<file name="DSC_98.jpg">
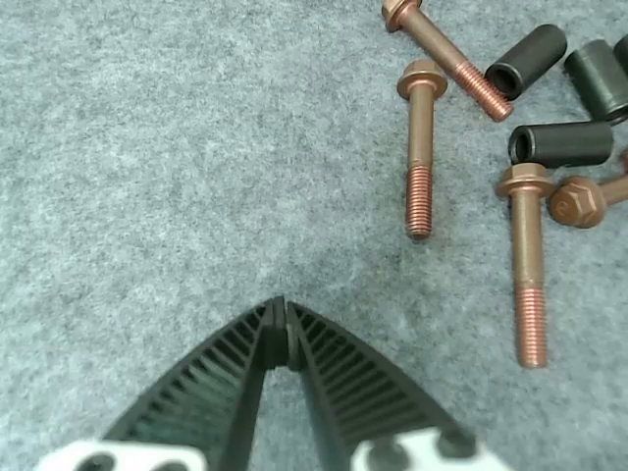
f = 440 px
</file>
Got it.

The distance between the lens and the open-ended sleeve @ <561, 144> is 0.172 m.
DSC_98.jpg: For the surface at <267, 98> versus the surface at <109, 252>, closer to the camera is the surface at <109, 252>.
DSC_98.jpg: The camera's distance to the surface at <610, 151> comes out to 0.174 m.
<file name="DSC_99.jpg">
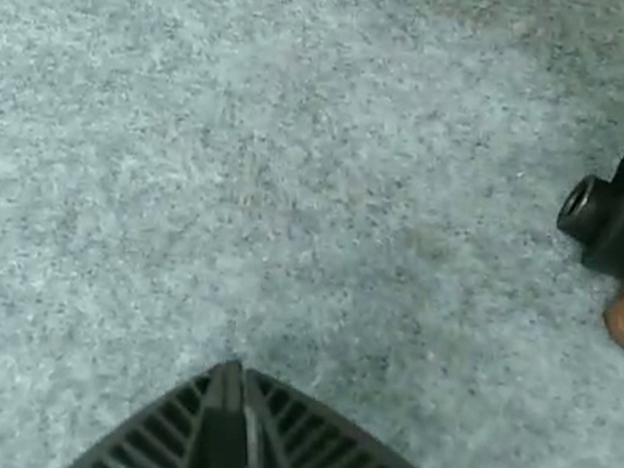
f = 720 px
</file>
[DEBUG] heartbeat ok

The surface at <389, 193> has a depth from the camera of 0.212 m.
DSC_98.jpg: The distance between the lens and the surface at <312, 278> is 0.165 m.
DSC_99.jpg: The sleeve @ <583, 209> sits 0.202 m from the camera.
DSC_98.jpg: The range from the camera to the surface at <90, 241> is 0.166 m.
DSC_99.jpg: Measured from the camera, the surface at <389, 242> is 0.204 m away.
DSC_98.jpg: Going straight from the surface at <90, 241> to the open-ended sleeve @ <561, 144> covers 0.183 m.
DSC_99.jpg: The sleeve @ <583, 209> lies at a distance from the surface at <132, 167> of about 0.125 m.
